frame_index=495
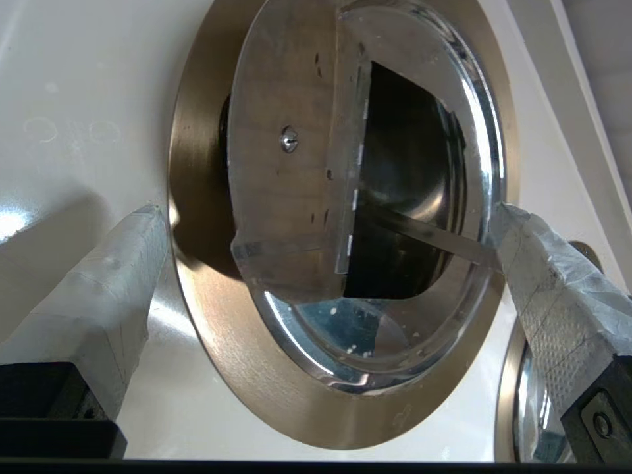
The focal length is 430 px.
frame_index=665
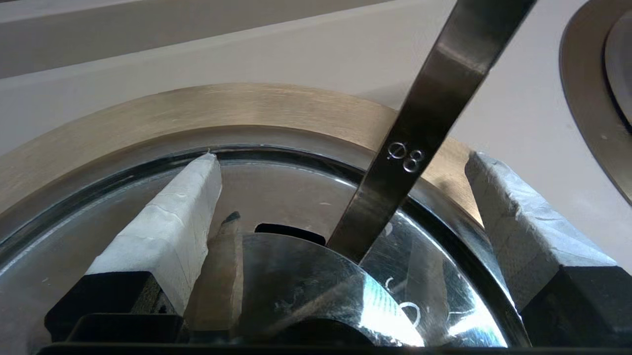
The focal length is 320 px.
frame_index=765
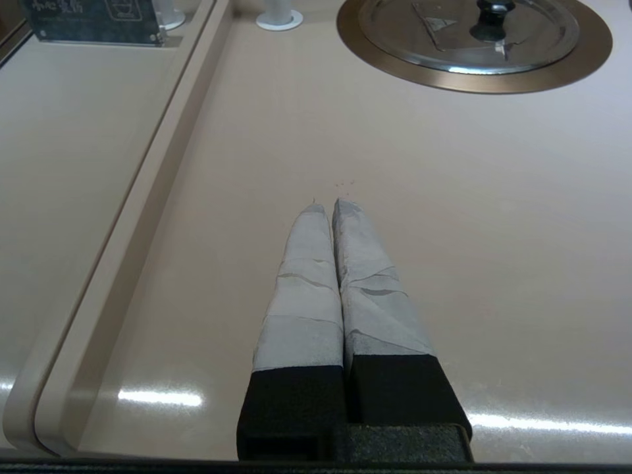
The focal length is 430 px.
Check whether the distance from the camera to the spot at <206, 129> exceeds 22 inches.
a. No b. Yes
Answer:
a.
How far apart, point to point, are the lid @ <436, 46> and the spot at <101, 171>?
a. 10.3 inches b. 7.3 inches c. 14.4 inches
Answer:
c.
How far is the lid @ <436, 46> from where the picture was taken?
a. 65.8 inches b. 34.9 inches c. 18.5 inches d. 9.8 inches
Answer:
c.
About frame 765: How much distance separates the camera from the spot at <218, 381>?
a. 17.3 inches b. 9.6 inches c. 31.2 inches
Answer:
b.
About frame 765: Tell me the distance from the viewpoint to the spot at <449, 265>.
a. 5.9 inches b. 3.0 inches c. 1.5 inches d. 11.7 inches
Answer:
d.
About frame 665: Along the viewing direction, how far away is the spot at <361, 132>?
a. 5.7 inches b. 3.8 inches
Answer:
a.
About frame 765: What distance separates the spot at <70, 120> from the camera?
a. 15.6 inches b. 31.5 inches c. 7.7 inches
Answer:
a.
